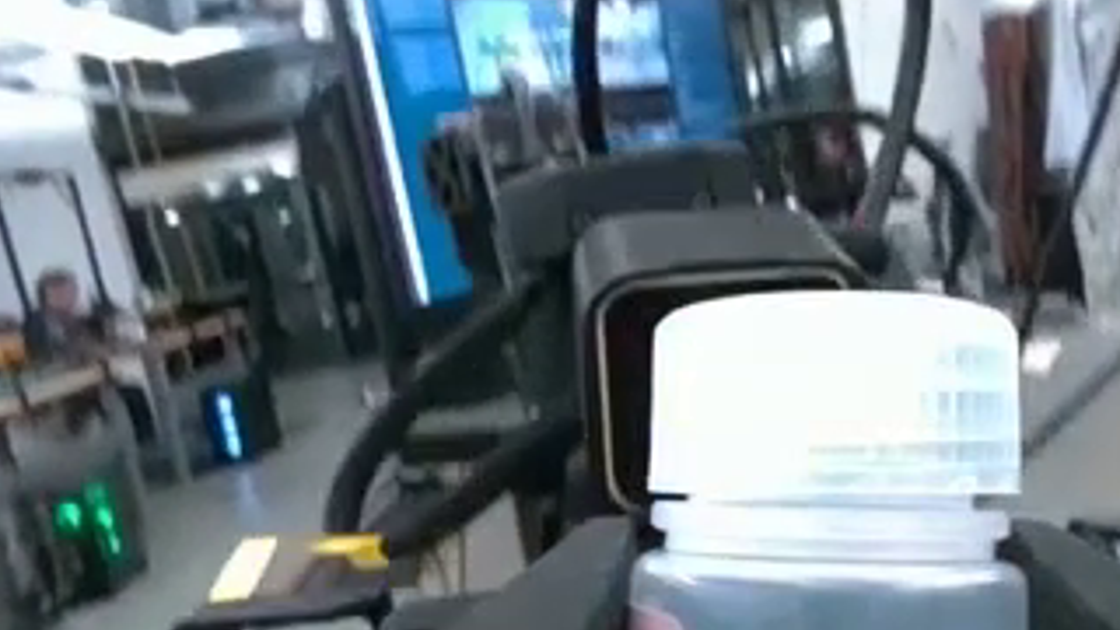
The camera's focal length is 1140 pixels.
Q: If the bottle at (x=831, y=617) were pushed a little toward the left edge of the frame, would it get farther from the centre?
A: No.
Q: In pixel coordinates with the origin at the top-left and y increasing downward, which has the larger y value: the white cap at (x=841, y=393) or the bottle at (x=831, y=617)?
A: The bottle.
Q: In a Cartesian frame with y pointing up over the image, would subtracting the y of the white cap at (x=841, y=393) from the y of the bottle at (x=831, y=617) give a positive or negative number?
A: Negative.
